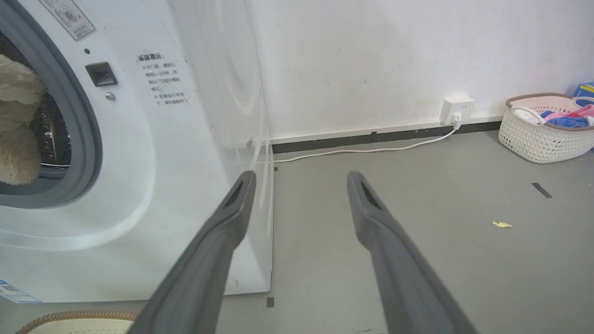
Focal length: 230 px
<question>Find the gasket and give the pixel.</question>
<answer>(84, 116)</answer>
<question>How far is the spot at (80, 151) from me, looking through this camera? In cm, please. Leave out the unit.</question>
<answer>26.4</answer>
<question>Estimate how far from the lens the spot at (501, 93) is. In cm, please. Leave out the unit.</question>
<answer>80.8</answer>
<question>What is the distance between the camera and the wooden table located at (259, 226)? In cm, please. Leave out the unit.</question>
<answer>No wooden table in view</answer>
